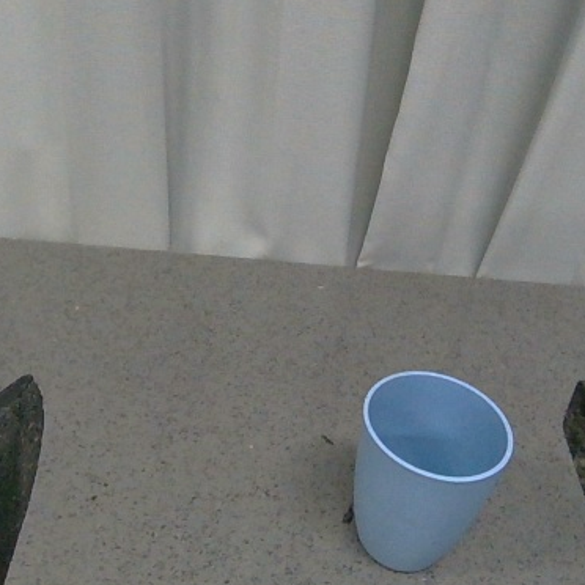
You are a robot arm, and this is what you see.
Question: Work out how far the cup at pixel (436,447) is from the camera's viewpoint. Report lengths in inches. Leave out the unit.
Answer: 15.2

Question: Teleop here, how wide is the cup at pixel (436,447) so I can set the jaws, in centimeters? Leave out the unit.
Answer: 7.4

